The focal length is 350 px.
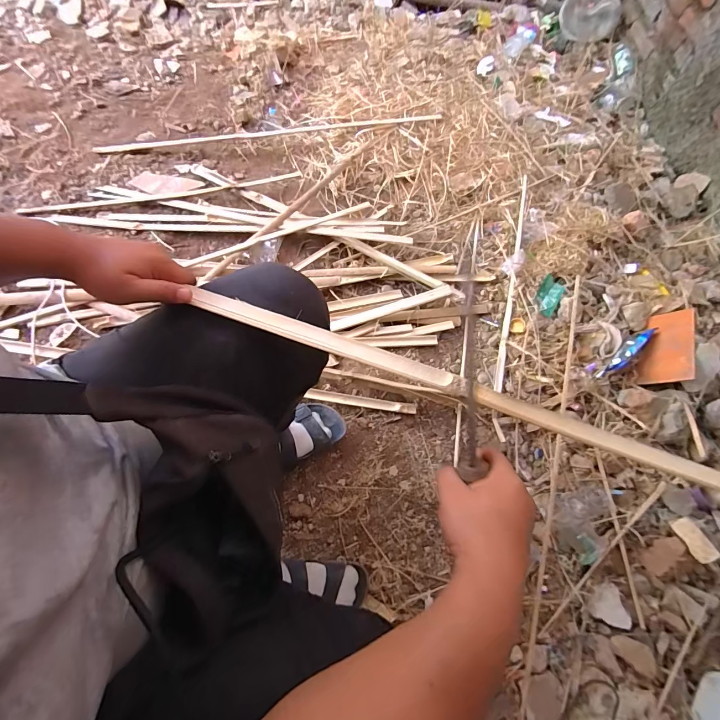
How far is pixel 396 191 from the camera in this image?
1.077 metres

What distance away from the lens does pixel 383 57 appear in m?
1.338

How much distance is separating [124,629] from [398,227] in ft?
3.325

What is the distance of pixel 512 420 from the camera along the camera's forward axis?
2.710 ft

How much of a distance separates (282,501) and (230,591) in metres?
0.388

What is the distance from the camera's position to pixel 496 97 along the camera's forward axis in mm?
1220

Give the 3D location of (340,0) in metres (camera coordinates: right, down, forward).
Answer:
(-0.076, -1.437, 1.418)

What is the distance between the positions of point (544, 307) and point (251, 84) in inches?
49.60

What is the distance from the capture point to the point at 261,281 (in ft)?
1.415

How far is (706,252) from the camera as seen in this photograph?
1.016 meters

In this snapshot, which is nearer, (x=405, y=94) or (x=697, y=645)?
(x=697, y=645)

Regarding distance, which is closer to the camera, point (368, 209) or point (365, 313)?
point (365, 313)

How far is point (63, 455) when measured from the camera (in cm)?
26.1

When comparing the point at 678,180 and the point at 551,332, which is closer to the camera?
the point at 551,332

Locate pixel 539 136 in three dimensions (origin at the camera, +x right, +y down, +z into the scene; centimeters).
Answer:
(58.9, -73.2, 116.2)

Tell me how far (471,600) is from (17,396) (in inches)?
12.69

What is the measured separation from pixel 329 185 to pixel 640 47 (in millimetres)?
1328

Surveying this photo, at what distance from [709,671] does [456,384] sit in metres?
0.856

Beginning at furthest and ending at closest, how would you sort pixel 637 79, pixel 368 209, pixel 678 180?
pixel 637 79 → pixel 678 180 → pixel 368 209

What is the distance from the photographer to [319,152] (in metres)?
1.127

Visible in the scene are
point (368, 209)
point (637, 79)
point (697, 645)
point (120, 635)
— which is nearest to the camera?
point (120, 635)

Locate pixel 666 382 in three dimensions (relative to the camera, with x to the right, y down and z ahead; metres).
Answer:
(0.691, 0.050, 0.799)

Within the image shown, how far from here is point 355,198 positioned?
1.076 metres
